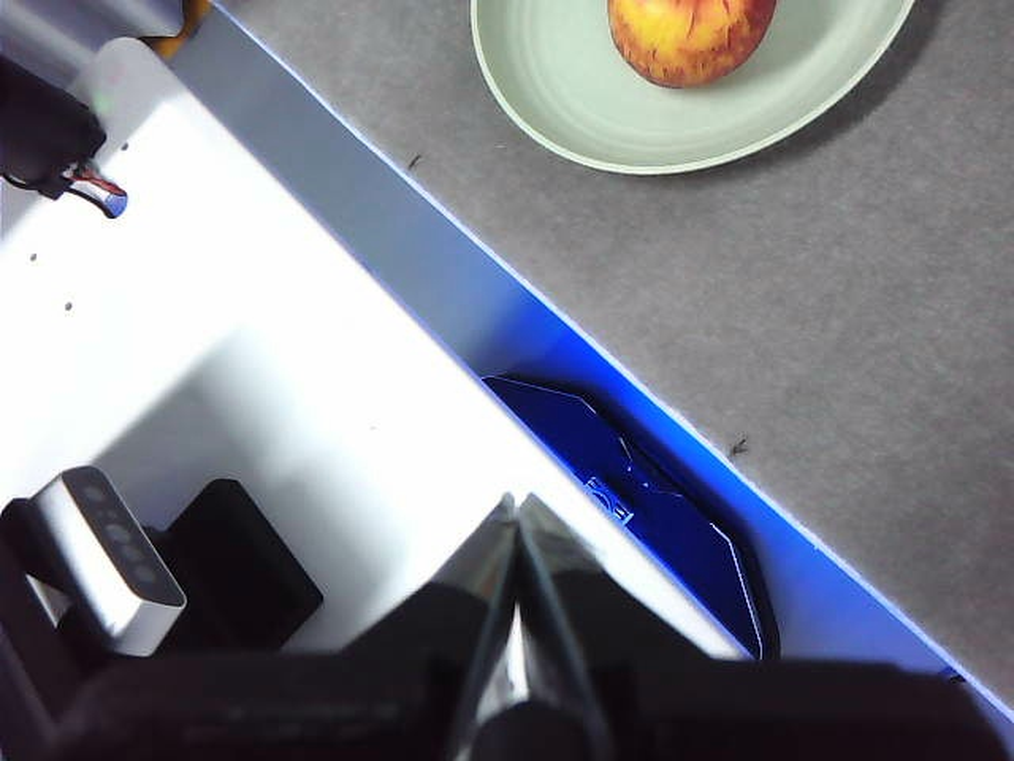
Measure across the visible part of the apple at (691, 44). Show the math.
True span ≈ 5.7 cm
Endpoints: (615, 44), (758, 44)
Span in the image = 758 - 615 = 143 px
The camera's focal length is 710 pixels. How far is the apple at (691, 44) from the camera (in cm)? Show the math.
Distance = focal length · true span / span in the image = 710 · 5.7 / 143 = 28.3 cm
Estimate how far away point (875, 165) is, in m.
0.300
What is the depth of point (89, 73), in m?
0.467
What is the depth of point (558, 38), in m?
0.360
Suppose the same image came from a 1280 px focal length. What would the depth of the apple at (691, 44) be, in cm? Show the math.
Distance = focal length · true span / span in the image = 1280 · 5.7 / 143 = 51.0 cm
